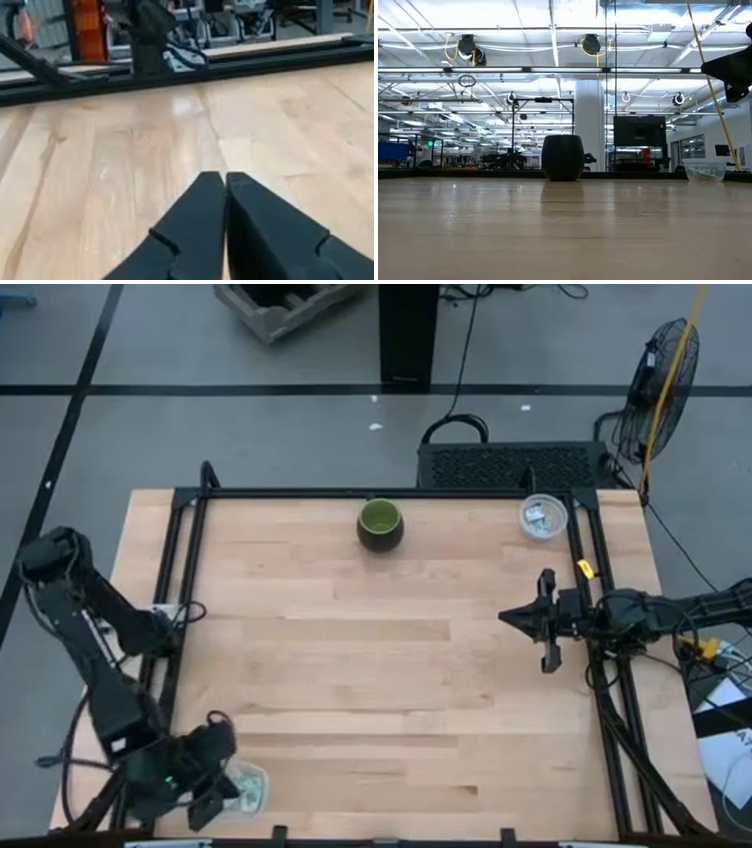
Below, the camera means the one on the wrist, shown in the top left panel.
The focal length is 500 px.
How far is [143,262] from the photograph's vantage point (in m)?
0.07

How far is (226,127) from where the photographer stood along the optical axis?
1.940 ft

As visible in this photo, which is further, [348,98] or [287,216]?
[348,98]

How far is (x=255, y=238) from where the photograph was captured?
78 mm

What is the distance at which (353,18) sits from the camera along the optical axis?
3.17 meters

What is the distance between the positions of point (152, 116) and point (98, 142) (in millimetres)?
91

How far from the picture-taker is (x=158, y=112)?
25.75 inches

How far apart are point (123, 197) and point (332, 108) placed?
299 millimetres

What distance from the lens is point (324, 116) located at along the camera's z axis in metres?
0.60

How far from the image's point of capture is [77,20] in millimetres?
2416

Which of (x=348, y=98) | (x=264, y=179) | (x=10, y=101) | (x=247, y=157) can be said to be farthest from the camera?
(x=10, y=101)

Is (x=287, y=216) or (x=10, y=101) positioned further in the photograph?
(x=10, y=101)

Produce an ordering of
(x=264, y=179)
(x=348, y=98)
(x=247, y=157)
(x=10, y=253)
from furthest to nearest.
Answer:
(x=348, y=98) → (x=247, y=157) → (x=264, y=179) → (x=10, y=253)

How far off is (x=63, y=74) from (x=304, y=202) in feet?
1.42

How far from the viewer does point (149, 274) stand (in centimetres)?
6.4

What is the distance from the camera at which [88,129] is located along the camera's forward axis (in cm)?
61.8

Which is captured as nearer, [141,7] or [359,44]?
[141,7]

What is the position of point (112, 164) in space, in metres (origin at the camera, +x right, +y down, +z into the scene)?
(-0.079, 0.025, 0.527)

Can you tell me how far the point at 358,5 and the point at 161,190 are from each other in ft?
10.05

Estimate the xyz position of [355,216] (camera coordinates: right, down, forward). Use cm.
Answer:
(13.6, 6.2, 41.5)

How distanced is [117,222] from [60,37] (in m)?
2.25

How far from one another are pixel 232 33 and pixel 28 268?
2.04 metres

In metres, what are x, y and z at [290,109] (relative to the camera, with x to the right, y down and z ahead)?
(0.128, -0.039, 0.624)
